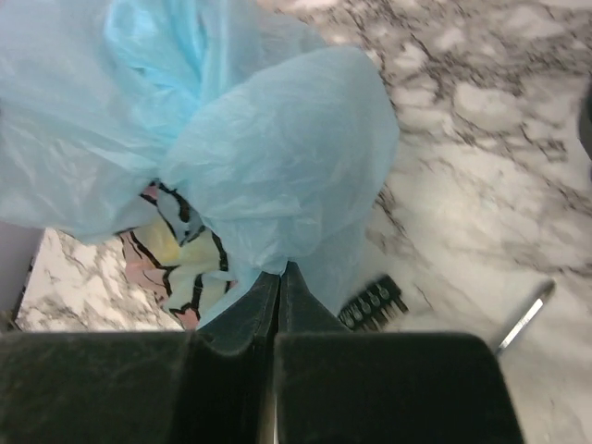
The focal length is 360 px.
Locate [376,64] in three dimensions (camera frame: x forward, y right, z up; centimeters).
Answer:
(23.6, 5.1, 10.4)

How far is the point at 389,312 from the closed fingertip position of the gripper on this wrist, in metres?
0.094

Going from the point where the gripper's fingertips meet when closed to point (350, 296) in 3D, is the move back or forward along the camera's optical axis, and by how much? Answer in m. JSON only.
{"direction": "forward", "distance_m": 0.077}

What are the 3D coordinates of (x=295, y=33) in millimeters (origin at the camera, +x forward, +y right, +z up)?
(145, -1, 76)

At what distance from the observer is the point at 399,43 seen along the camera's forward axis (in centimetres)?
22.9

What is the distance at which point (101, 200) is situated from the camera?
0.482 ft

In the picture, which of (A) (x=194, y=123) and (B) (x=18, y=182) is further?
(B) (x=18, y=182)

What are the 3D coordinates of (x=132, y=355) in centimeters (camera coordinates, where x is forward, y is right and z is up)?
(3.3, -1.5, -1.2)

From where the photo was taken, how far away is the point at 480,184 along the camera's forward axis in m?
0.200

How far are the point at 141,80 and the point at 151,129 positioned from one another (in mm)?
18

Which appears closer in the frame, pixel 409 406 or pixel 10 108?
pixel 409 406

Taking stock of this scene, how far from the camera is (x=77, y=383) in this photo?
0.031 meters

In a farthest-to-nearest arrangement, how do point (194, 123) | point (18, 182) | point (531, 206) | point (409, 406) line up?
point (531, 206)
point (18, 182)
point (194, 123)
point (409, 406)

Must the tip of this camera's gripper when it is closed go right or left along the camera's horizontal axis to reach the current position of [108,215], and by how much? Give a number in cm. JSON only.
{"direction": "left", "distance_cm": 7.2}

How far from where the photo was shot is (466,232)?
0.660 ft

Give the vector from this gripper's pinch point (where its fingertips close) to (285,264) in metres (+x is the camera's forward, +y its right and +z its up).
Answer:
(-0.012, 0.001, 0.005)

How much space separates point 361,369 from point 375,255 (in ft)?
0.650

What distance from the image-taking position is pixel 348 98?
0.144 meters

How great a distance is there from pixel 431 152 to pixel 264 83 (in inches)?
5.00

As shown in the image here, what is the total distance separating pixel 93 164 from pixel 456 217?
182 millimetres

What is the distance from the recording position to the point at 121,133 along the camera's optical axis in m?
0.137

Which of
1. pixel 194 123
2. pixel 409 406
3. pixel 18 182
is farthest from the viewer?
pixel 18 182

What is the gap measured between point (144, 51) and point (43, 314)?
1.277 ft

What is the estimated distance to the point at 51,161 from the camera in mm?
142

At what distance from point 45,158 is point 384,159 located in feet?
0.473

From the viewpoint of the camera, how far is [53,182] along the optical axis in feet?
0.478

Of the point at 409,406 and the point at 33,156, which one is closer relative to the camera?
the point at 409,406
